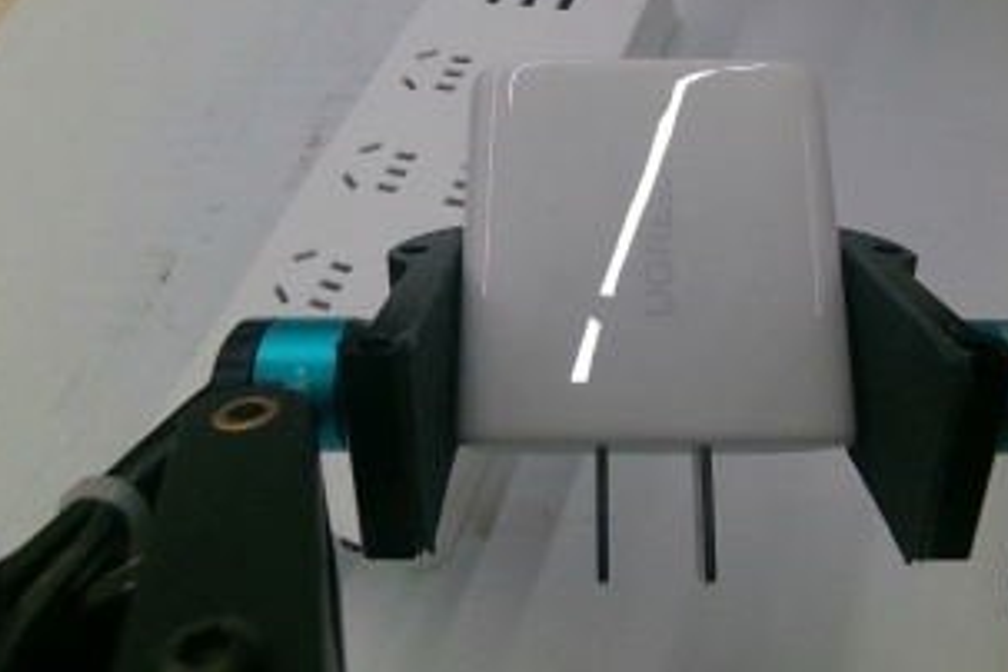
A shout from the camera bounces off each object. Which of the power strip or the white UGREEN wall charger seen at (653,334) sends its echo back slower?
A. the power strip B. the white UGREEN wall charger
A
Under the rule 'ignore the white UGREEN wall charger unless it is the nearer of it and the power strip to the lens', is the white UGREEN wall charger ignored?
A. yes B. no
B
